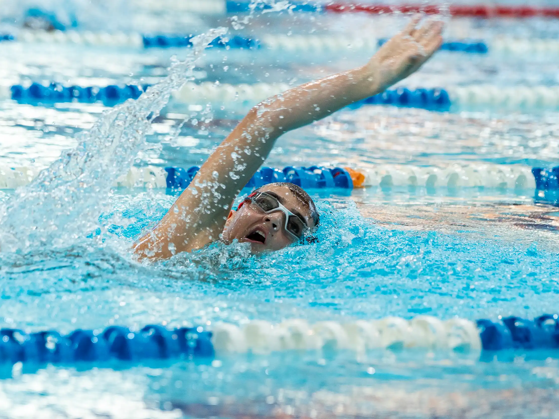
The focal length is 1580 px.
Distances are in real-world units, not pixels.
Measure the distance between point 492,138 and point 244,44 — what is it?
569 centimetres

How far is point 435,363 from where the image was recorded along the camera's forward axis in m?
4.08

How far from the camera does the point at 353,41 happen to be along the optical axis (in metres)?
15.5

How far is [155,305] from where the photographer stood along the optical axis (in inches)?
176

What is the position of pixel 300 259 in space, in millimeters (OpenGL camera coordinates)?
(70, -168, -5321)

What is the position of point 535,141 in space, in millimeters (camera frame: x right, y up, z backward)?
(1586, 418, -9767)

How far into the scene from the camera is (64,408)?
338cm

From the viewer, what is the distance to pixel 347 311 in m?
4.63

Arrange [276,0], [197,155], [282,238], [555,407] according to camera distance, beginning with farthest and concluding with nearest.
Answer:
[276,0] > [197,155] > [282,238] > [555,407]

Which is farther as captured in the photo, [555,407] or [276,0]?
[276,0]

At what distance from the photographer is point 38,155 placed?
26.8 ft

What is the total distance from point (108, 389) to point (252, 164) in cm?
107

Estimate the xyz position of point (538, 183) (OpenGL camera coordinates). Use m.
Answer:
(1.35, 0.14, -8.23)

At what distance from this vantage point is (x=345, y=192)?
7928mm

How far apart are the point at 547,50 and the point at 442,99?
464 centimetres

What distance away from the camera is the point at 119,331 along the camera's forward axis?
3972 mm

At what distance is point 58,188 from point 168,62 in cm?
841

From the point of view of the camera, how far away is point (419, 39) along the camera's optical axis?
4557mm

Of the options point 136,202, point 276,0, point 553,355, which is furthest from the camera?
point 276,0

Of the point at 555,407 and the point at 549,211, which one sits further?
the point at 549,211

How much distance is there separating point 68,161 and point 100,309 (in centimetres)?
88

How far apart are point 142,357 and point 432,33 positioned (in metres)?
1.32

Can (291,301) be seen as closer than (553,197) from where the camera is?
Yes
